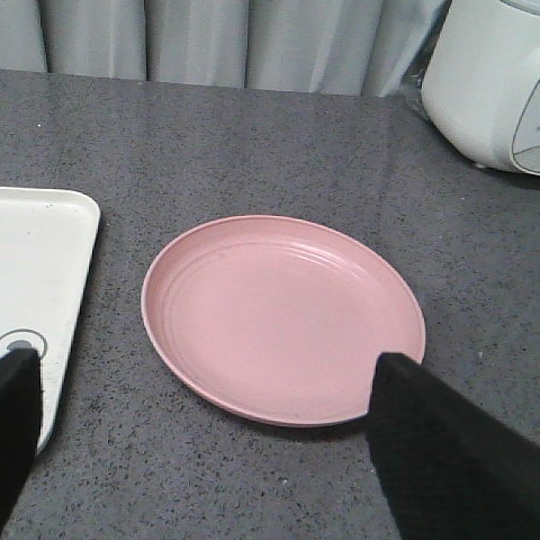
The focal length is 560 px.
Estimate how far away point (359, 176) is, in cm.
58.2
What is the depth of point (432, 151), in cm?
63.2
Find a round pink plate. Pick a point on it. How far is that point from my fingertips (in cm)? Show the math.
Where the fingertips would meet: at (209, 393), depth ≈ 12.0 cm
Round pink plate: at (270, 312), depth ≈ 41.1 cm
Forward = object depth − fingertip depth = 41.1 − 12.0 = 29.1 cm
Right of the fingertips ≈ 4.5 cm
Down from the fingertips ≈ 1.3 cm
Straight-line distance = √(forward² + right² + down²) = √(29.1² + 4.5² + 1.3²) = 29.5 cm
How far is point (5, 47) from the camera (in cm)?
70.0
